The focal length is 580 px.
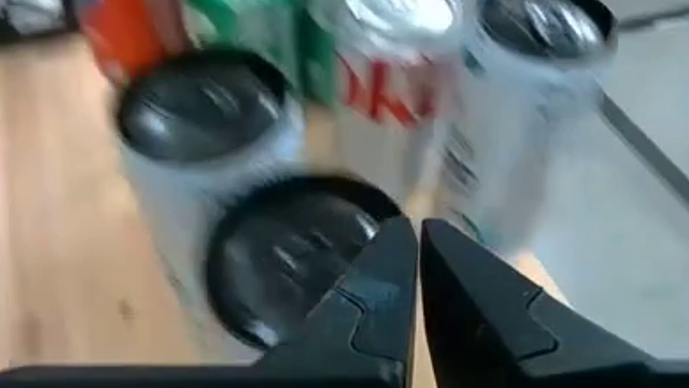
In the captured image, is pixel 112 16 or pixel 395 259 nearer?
pixel 395 259

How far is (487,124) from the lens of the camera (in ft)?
0.740

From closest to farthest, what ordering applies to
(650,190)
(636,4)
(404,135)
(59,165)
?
(404,135) < (59,165) < (650,190) < (636,4)

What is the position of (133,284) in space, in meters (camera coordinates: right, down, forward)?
(-0.167, 0.071, 0.474)

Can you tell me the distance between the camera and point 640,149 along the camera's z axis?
1.707 meters

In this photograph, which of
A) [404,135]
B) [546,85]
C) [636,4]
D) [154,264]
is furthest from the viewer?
[636,4]

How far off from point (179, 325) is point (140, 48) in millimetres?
209

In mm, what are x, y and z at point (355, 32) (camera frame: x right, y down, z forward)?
(5, -75, 263)

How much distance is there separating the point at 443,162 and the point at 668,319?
136.0 cm

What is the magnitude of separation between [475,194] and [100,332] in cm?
32.4

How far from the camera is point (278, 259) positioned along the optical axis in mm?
167

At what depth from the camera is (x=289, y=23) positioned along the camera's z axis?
1.035 feet

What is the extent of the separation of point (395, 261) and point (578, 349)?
3.1 cm

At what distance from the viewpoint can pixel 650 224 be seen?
1.537 m

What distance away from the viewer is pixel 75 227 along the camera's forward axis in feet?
1.660

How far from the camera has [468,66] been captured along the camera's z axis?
22.0cm

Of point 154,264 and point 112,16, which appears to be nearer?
point 112,16

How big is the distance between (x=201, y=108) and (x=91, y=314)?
34.1cm

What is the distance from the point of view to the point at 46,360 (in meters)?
0.435

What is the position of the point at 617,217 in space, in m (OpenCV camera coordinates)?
(0.750, 0.063, 1.554)

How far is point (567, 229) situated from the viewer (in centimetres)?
153.0

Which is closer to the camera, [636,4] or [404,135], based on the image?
[404,135]

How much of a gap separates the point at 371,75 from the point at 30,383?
243 millimetres
